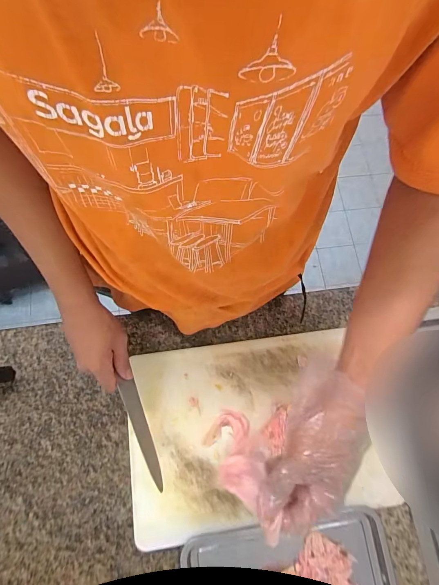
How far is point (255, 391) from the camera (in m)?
0.52
